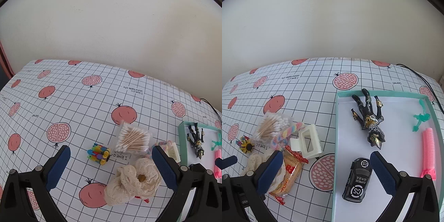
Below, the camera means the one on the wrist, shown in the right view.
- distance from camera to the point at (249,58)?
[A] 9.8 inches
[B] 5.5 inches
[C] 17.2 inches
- C
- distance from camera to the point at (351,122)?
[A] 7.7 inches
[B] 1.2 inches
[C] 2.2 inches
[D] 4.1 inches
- A
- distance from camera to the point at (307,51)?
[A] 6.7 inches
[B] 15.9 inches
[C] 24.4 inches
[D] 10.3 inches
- B
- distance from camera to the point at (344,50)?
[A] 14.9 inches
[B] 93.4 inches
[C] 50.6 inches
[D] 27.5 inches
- A
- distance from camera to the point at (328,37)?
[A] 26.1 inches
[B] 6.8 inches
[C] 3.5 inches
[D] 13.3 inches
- D
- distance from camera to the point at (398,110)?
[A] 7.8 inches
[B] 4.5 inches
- A
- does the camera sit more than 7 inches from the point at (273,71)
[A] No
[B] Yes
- B
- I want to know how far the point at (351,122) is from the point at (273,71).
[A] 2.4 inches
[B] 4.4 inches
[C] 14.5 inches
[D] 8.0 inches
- C
